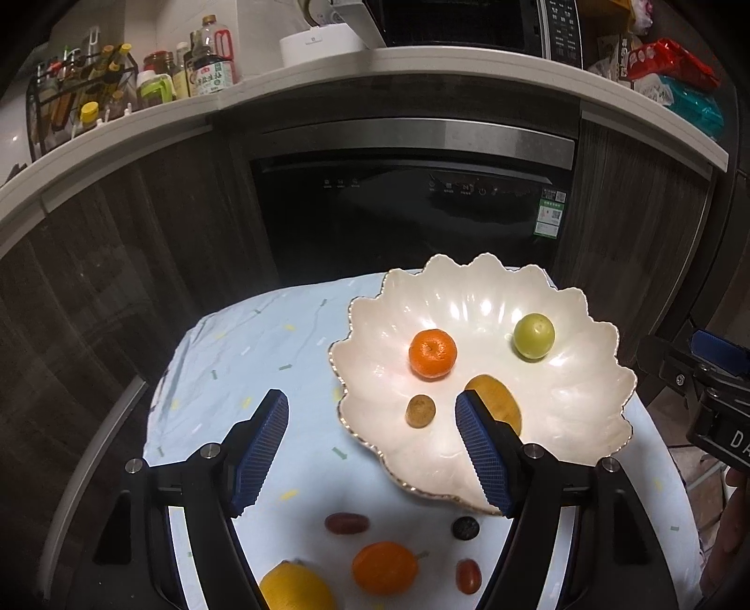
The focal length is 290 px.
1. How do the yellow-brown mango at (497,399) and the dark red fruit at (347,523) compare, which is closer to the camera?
The dark red fruit.
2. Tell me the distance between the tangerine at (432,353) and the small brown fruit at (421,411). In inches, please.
2.2 in.
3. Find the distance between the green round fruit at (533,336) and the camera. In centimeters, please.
26.1 cm.
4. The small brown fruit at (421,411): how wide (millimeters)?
25 mm.
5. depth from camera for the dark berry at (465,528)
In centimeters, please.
16.7 cm.
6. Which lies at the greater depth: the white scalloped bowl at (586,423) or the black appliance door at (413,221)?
The black appliance door.
